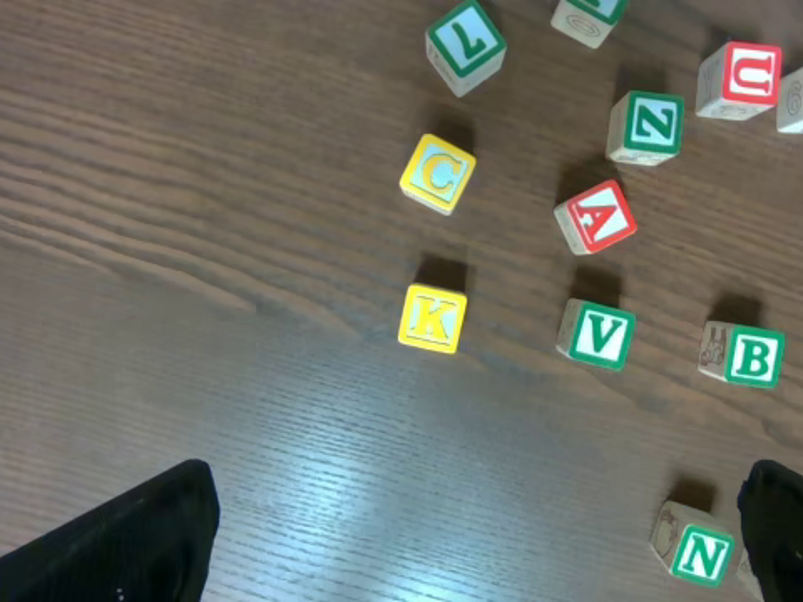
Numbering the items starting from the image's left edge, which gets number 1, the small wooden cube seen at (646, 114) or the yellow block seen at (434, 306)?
the yellow block
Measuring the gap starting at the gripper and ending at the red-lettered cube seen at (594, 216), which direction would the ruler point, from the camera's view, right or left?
right
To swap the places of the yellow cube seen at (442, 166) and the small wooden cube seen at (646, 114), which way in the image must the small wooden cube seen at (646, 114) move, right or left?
left
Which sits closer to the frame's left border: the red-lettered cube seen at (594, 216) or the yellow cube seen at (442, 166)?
the yellow cube
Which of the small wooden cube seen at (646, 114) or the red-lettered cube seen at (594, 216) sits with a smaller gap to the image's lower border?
the red-lettered cube
